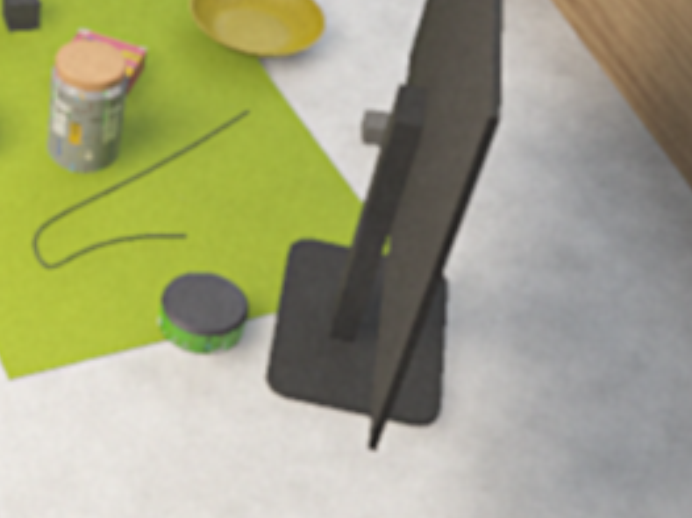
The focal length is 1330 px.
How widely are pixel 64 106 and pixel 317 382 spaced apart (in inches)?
15.21

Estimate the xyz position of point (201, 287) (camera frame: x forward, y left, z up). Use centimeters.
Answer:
(127.2, 13.9, -2.8)

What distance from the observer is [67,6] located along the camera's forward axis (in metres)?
1.61

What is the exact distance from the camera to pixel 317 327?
4.272ft

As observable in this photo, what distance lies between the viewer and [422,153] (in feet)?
3.60

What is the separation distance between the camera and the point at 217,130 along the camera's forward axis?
1.50 m

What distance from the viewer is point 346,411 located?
4.073ft

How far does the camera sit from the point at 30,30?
156.0 cm

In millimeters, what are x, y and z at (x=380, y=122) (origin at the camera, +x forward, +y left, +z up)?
(1531, -38, 156)

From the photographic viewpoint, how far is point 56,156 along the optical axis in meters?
1.39

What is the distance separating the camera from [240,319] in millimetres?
1254

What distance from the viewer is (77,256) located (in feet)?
4.31

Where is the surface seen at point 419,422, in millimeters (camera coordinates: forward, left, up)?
(1245, -68, -152)
